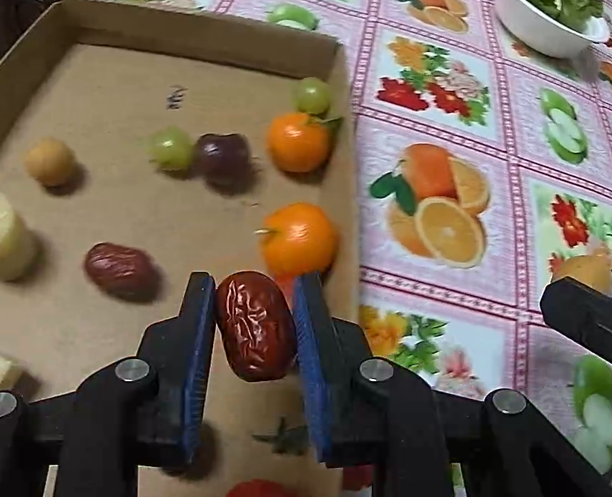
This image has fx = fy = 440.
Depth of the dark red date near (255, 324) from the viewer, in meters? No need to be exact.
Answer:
0.11 meters
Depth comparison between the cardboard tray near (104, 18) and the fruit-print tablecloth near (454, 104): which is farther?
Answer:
the fruit-print tablecloth
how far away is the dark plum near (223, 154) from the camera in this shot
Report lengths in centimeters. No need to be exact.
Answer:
21 centimeters
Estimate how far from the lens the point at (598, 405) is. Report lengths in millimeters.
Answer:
207 millimeters
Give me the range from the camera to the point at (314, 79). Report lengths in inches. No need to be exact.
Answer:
10 inches
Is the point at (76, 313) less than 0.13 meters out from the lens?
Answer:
no
